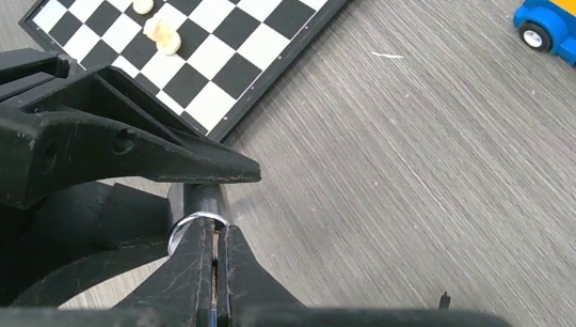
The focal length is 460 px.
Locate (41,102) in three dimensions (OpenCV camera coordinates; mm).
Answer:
(-63, -16, 112)

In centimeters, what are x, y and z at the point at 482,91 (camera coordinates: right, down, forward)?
(14.9, -5.5, 38.3)

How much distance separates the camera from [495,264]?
0.34 m

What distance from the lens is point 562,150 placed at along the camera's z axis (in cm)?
35.6

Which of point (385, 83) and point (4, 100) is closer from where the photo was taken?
point (4, 100)

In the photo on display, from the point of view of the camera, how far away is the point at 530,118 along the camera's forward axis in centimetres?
36.8

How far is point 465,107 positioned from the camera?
1.251 feet

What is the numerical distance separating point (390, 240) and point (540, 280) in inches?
3.86

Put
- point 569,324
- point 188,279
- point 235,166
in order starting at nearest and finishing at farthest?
1. point 188,279
2. point 235,166
3. point 569,324

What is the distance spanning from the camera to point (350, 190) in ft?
1.24

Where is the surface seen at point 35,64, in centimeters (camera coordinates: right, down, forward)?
(-8.2, -3.2, 14.1)

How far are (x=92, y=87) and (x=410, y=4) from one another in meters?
0.33

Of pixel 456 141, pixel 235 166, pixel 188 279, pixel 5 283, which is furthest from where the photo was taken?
pixel 456 141

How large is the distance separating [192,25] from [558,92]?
0.31 metres

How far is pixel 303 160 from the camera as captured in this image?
396mm

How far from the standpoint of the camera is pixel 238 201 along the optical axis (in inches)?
15.64

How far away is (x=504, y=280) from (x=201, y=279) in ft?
0.97

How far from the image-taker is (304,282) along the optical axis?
362 mm

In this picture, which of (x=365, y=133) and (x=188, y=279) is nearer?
(x=188, y=279)

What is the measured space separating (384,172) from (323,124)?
66 millimetres

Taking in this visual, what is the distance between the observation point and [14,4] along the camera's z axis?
55.0cm

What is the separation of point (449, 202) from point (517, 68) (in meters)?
0.12
